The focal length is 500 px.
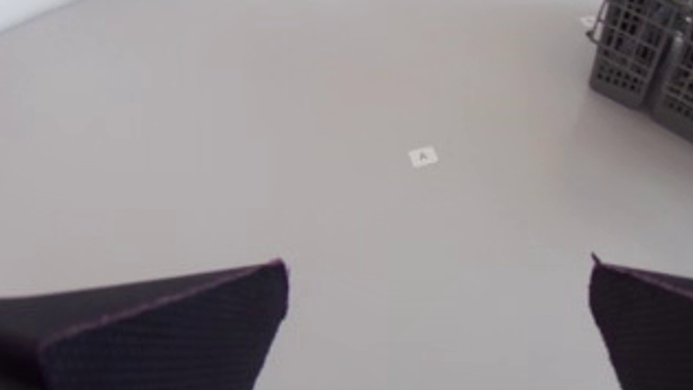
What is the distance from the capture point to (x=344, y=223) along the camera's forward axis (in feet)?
1.07

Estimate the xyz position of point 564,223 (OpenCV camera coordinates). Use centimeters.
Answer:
(14.1, 2.1, 30.5)

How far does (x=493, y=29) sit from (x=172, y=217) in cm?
31.7

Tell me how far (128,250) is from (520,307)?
267mm

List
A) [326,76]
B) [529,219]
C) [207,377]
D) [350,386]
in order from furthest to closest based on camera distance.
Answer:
[326,76], [529,219], [350,386], [207,377]

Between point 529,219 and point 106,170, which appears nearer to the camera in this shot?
point 529,219

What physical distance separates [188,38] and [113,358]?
0.46 metres

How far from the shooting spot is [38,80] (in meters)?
0.47

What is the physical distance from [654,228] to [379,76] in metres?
0.25

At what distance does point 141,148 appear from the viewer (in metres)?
0.39

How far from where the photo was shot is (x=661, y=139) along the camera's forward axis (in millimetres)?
329

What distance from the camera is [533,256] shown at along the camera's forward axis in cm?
29.6

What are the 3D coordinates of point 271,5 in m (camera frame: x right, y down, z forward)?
(-0.082, -0.190, 0.482)

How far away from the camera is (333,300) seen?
0.30 m

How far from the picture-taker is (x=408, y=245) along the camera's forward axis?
0.31 meters

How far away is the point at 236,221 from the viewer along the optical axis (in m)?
0.34

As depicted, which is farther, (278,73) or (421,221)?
(278,73)

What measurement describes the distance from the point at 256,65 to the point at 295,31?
54 mm

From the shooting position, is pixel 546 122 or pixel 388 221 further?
pixel 546 122

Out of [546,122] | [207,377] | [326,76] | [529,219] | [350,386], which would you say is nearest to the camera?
[207,377]

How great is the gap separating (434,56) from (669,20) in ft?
0.65

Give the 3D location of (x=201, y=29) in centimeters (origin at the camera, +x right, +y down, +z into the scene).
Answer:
(-15.2, -16.2, 47.4)

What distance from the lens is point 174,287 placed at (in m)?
0.08
